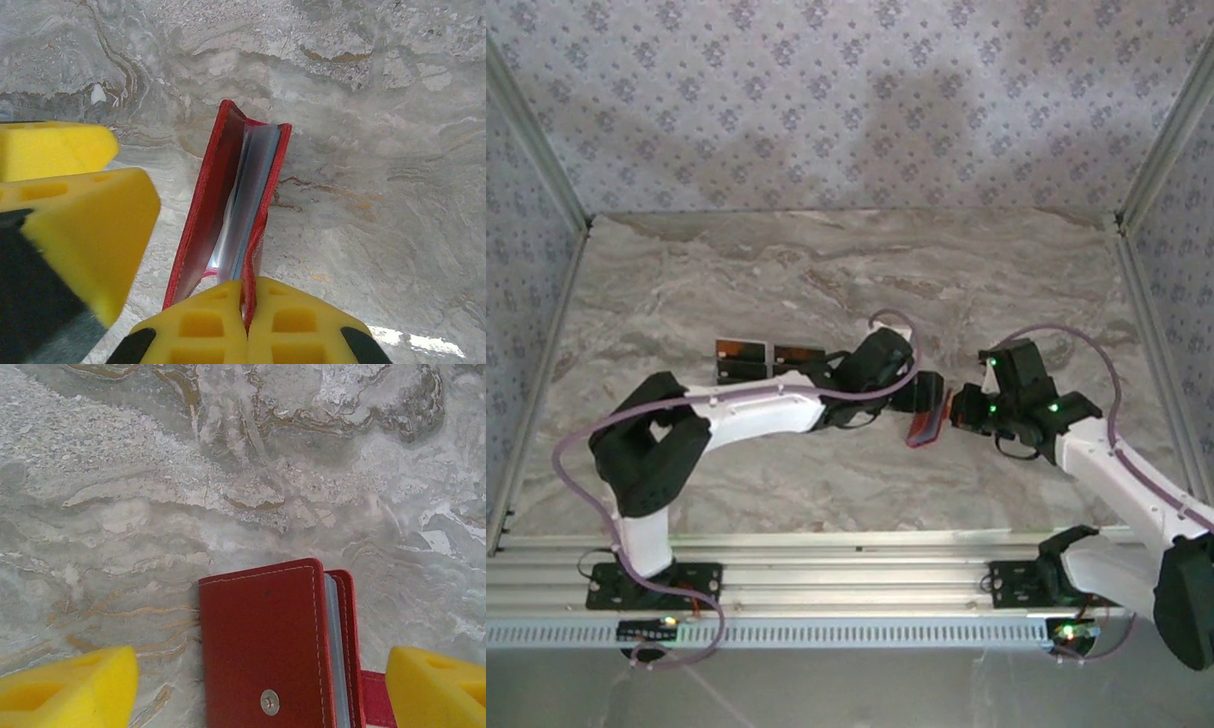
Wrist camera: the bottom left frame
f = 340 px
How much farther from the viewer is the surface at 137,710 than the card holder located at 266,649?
about 1 inch
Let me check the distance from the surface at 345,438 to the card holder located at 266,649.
about 7 inches
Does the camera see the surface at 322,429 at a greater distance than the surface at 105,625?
yes
